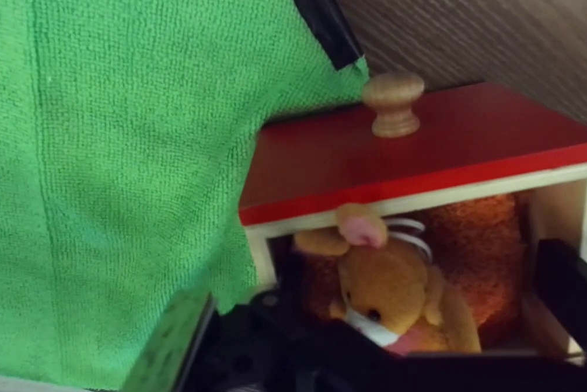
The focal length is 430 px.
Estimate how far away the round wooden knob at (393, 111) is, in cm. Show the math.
True size ≈ 2.3 cm
Opposite edges: (393, 73), (393, 137)
Size in the image = 137 − 73 = 64 px
Depth = focal length × true size ÷ size in the image = 430 × 2.3 ÷ 64 = 15.5 cm
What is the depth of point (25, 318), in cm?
25.8
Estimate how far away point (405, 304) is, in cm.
14.4
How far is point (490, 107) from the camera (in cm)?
17.2
